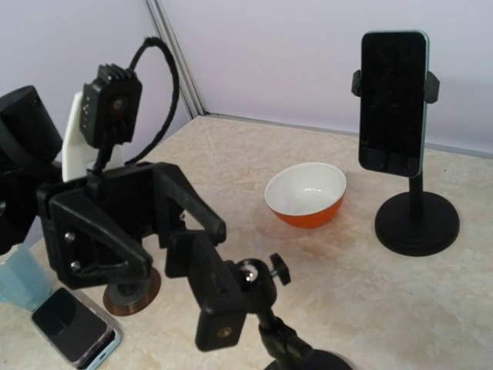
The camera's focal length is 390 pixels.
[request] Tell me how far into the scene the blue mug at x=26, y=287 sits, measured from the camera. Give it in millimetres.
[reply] The camera is 552 millimetres from the blue mug at x=26, y=287.
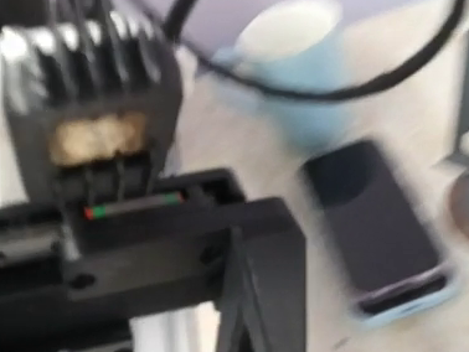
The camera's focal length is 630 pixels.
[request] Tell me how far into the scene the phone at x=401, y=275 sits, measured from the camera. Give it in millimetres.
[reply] The camera is 394 millimetres from the phone at x=401, y=275.
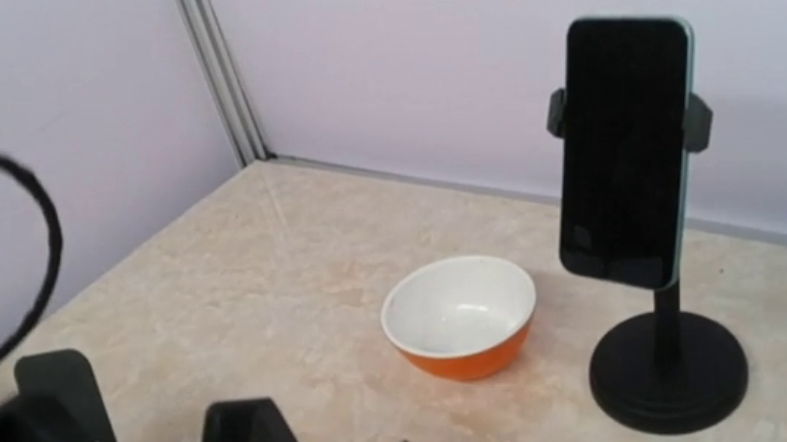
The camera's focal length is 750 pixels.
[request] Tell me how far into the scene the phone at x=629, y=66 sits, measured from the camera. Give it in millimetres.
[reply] The camera is 369 millimetres from the phone at x=629, y=66.
